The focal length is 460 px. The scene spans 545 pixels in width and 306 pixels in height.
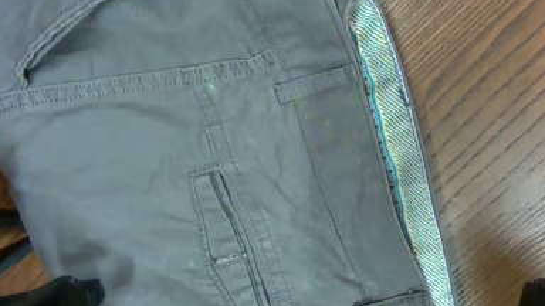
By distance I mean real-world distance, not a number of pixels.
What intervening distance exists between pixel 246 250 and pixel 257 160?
63 millimetres

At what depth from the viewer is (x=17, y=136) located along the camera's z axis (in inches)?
12.79

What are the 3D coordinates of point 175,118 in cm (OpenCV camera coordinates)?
(-6.2, -2.3, 30.0)

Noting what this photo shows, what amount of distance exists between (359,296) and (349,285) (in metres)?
0.01

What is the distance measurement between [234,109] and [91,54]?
0.327 ft

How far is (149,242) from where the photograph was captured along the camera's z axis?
32.7cm

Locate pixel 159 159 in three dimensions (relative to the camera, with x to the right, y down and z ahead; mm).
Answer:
(-74, 4, 310)

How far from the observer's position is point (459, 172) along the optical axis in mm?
289

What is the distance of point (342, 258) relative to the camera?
0.994ft

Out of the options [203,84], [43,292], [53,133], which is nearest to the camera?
[43,292]

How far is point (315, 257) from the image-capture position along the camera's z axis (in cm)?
30.6

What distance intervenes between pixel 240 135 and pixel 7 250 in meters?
0.19

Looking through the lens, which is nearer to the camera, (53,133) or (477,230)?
(477,230)

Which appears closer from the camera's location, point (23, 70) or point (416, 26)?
point (416, 26)

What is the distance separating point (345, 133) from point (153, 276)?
0.556ft

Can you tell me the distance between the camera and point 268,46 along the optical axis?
0.903 ft

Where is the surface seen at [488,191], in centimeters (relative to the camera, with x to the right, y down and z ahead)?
(13.9, 2.5, 28.8)

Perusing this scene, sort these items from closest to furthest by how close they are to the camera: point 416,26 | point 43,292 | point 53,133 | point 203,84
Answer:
point 43,292 < point 416,26 < point 203,84 < point 53,133

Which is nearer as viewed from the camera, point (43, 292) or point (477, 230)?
point (43, 292)

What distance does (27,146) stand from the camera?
324 mm

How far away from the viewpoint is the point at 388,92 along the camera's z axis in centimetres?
26.8

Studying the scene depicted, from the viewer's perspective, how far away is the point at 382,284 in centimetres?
30.1

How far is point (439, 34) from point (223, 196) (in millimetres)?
170
